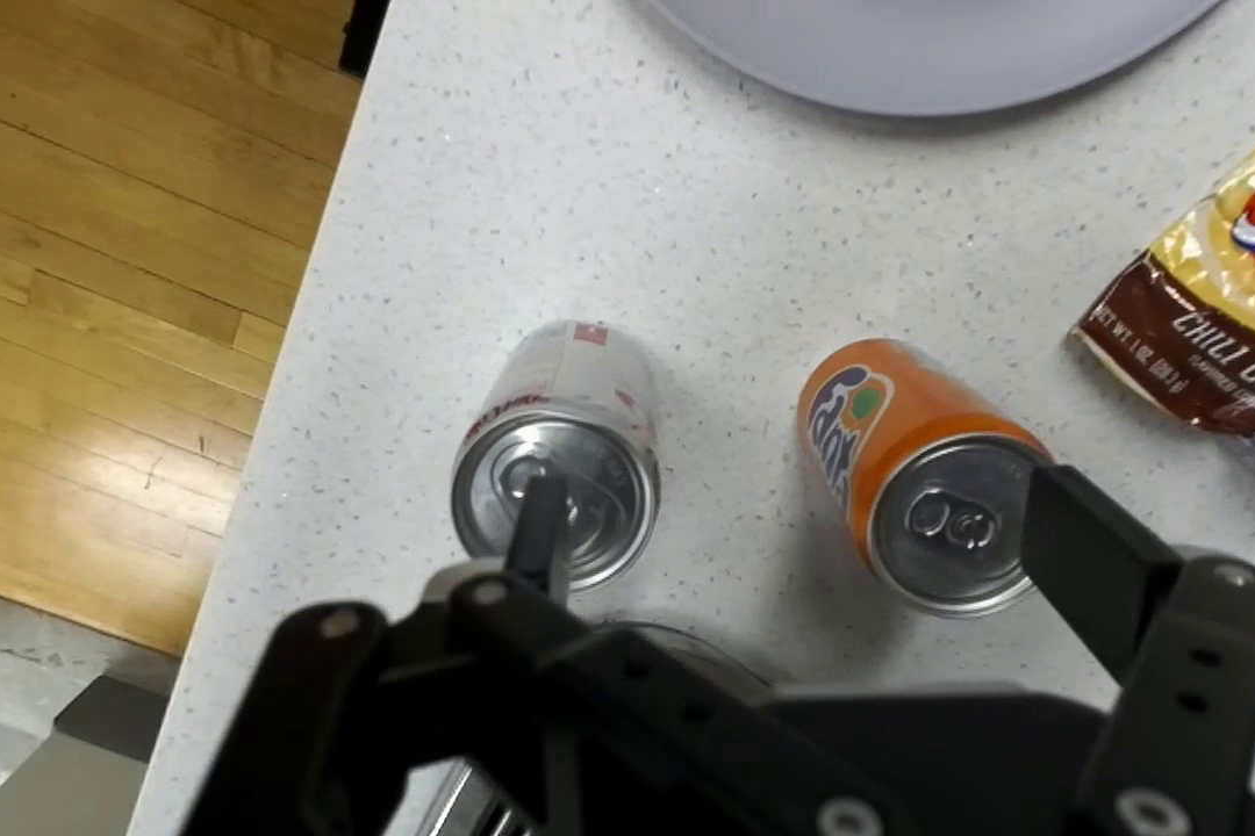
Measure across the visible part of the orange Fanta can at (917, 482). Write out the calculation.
True span: about 5.7 cm
Edge pixels: (861, 560), (979, 397)
Apparent span = sqrt((979 - 861)^2 + (560 - 397)^2) = 201 px
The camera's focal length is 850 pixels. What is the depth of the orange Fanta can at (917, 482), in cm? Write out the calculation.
Distance = focal length * true span / apparent span = 850 * 5.7 / 201 = 24.1 cm
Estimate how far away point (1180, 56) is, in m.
0.28
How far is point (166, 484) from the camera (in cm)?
127.3
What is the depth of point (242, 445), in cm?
125.3
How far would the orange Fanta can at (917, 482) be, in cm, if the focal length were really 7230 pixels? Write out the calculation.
Distance = focal length * true span / apparent span = 7230 * 5.7 / 201 = 205.0 cm
